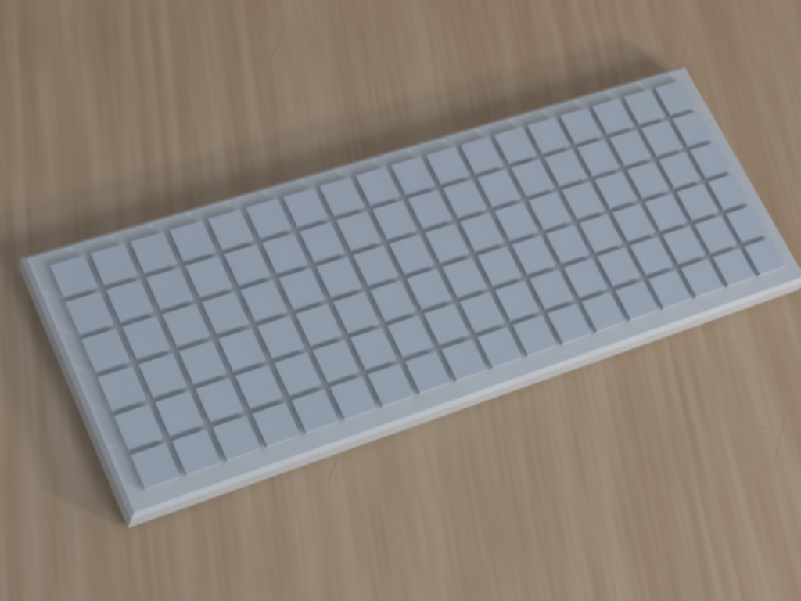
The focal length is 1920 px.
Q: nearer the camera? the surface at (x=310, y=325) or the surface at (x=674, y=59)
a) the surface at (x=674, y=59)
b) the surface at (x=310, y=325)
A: b) the surface at (x=310, y=325)
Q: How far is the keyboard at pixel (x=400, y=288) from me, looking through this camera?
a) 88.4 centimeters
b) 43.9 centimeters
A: a) 88.4 centimeters
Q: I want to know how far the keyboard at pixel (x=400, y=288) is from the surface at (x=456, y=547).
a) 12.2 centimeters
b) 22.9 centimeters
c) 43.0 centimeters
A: a) 12.2 centimeters
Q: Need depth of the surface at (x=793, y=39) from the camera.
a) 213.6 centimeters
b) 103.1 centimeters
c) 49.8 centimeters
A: b) 103.1 centimeters
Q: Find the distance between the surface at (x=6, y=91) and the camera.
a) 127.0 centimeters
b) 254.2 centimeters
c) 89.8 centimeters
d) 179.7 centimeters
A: c) 89.8 centimeters
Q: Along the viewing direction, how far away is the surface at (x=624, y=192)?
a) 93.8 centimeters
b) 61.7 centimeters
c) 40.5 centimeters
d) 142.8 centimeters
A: a) 93.8 centimeters
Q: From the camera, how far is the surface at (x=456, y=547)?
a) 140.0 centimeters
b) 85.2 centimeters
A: b) 85.2 centimeters
